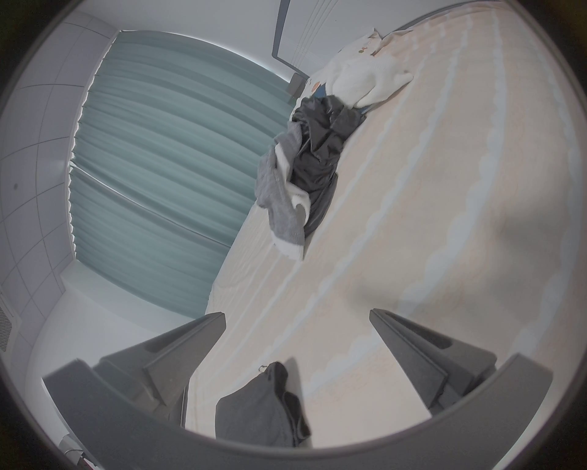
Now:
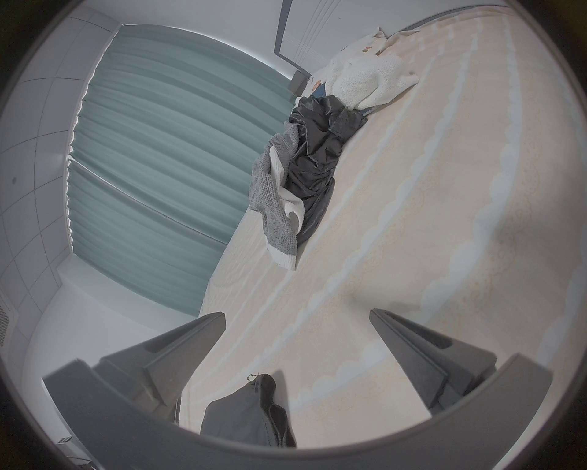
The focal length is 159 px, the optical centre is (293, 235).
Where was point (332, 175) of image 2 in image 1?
[335, 170]
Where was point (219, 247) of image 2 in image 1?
[222, 250]
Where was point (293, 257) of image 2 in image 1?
[301, 247]
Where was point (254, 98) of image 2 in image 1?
[253, 101]
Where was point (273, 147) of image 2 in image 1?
[279, 144]
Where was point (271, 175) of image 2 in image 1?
[278, 170]
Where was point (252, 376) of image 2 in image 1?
[263, 367]
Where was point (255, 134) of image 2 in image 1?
[256, 136]
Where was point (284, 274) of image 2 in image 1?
[292, 265]
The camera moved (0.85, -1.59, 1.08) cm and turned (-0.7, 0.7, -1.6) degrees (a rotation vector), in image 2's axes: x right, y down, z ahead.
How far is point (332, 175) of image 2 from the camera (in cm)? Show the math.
In image 1: (335, 170)
Lens distortion: small
Without the rotation = (335, 170) rotated by (0.7, -0.7, 1.6) degrees = (335, 169)
Disparity in y = 169 − 175 = -6 px, too small to triangulate
Depth ≈ 25.7 cm
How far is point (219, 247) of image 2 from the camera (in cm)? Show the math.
In image 1: (222, 250)
Lens distortion: small
Without the rotation = (222, 250) rotated by (0.7, -0.7, 1.6) degrees = (219, 246)
Disparity in y = 246 − 247 = -1 px, too small to triangulate
Depth ≈ 169.8 cm
